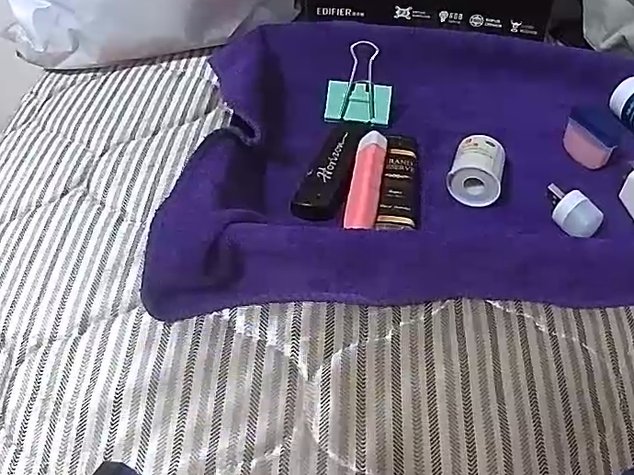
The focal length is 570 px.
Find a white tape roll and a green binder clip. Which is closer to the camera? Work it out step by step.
White tape roll: pixel (477, 170), depth ≈ 29.6 cm
Green binder clip: pixel (359, 98), depth ≈ 34.5 cm
Depths: 29.6 < 34.5
Answer: white tape roll
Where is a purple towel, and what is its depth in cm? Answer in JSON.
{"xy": [463, 266], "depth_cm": 26.5}
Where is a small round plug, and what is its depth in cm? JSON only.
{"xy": [575, 213], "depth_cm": 29.4}
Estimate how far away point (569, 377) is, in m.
0.26
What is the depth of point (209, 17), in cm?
36.8
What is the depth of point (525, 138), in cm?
35.9
